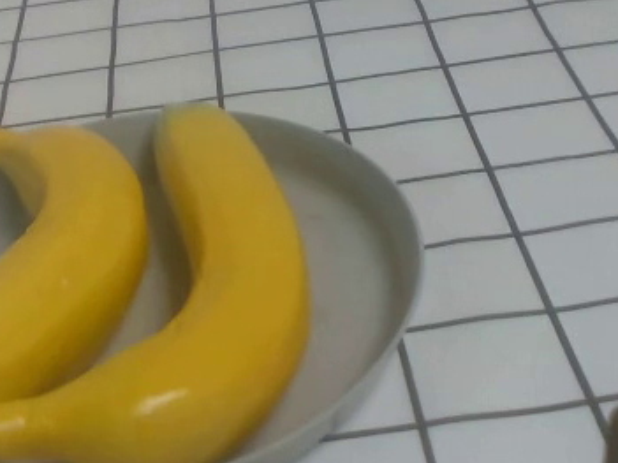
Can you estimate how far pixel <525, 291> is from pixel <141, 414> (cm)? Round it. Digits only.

14

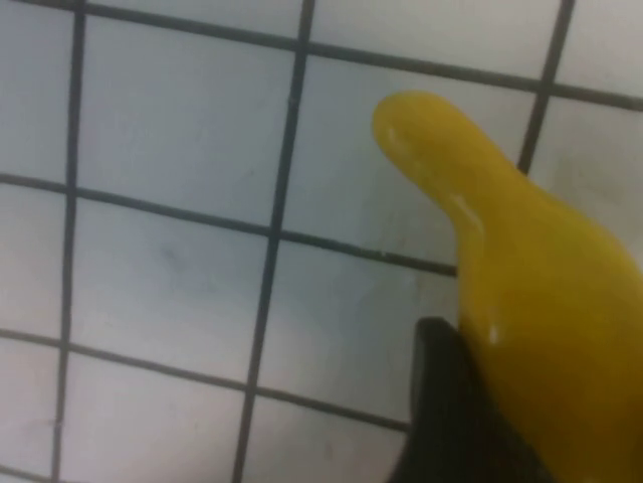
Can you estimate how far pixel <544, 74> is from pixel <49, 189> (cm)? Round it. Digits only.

11

